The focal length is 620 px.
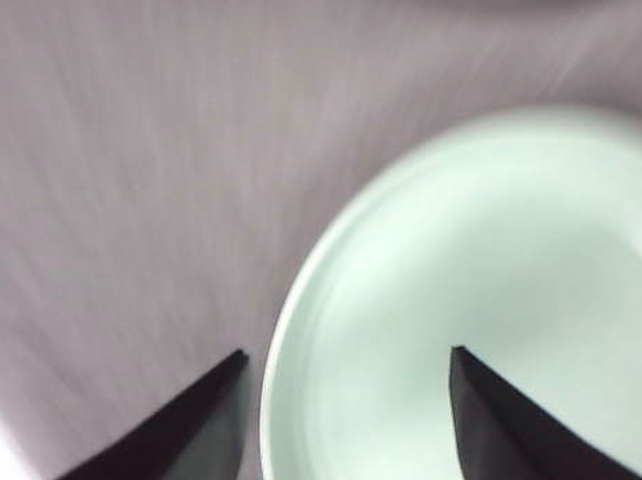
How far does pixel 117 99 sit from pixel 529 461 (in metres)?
0.18

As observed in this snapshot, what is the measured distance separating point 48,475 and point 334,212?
13.4cm

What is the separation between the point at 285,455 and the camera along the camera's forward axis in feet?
0.76

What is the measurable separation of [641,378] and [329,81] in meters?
0.17

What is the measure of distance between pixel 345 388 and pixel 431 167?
88 millimetres

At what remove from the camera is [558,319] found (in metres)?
0.24

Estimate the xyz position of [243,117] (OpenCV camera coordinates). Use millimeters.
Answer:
(-28, -44, 223)

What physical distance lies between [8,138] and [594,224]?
8.41 inches

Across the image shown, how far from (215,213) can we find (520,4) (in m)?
0.14

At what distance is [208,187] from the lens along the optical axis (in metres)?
0.22

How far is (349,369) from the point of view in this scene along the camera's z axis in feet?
0.77

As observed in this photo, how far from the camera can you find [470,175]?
22.3 cm

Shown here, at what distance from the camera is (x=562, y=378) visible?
0.24 metres

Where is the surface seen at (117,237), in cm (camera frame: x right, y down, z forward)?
(-7.1, -0.1, 22.1)

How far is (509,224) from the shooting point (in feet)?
0.77

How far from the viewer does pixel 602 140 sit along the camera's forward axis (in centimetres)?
21.6

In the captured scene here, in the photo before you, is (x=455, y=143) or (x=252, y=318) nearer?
(x=455, y=143)

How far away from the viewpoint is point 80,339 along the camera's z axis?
0.727 ft

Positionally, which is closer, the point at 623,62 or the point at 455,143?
the point at 455,143

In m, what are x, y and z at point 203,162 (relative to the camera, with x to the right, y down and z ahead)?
(-0.042, -0.027, 0.223)
